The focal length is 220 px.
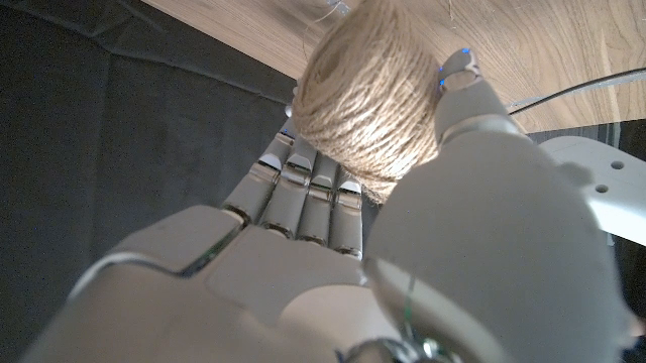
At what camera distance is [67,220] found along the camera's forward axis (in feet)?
1.314

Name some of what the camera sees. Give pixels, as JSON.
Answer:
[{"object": "spool", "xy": [368, 96]}]

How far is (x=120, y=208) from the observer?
435 mm

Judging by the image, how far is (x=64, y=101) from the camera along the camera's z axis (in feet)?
1.289

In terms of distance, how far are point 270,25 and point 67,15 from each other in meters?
0.345

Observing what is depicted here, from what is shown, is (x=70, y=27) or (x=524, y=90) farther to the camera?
(x=524, y=90)

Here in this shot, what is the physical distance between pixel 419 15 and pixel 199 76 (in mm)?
449

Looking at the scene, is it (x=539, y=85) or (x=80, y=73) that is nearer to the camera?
(x=80, y=73)

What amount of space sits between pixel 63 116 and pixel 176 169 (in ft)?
0.601

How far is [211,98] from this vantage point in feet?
1.650

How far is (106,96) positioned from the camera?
16.51 inches

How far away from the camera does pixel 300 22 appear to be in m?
0.422

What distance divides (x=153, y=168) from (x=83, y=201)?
0.391ft

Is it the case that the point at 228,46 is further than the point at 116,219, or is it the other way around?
the point at 228,46

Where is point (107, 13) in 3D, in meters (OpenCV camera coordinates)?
(-0.406, -0.302, 0.416)

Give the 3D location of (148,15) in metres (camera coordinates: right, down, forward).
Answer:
(-0.352, -0.318, 0.444)

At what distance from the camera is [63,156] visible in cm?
39.5

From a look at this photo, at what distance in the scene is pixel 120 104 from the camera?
42.9 cm
